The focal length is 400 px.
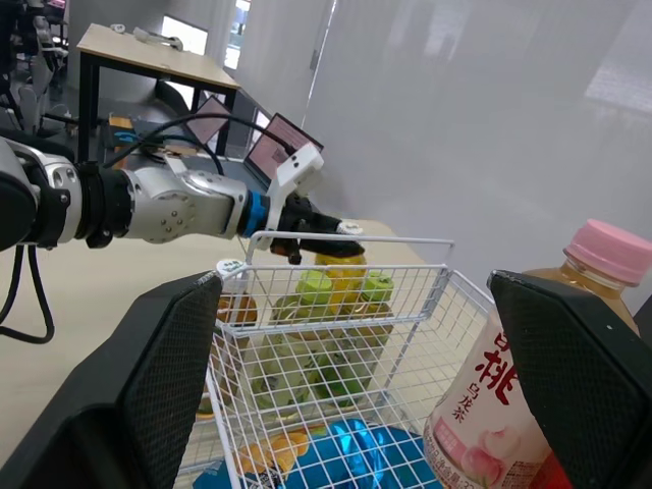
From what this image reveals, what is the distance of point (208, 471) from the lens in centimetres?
29.2

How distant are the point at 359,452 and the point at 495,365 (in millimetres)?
113

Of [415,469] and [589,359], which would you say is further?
[415,469]

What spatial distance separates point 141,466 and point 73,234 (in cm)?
29.3

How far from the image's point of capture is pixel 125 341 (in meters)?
0.064

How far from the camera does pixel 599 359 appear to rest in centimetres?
6.4

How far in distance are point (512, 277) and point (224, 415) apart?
159mm

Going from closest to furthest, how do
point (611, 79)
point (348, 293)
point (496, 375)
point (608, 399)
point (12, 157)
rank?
point (608, 399), point (496, 375), point (12, 157), point (348, 293), point (611, 79)

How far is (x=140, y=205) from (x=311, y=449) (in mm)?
229

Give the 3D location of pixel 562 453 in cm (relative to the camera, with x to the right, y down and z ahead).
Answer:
(4.4, 3.9, 7.4)

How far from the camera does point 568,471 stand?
2.86 inches

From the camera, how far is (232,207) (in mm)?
382

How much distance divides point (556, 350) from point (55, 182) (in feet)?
1.046

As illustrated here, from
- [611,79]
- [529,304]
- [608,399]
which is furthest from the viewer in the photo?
[611,79]

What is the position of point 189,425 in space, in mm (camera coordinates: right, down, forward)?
(-27, 35, 78)

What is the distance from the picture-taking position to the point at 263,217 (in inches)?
15.31

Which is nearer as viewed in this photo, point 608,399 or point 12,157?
point 608,399

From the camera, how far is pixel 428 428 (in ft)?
0.735

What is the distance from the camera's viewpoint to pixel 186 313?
76 mm

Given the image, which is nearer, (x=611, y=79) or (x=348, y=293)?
(x=348, y=293)

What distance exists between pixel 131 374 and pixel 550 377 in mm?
75

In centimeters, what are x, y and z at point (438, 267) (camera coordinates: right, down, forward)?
(9.0, 1.8, 32.8)

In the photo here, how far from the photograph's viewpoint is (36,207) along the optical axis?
261mm
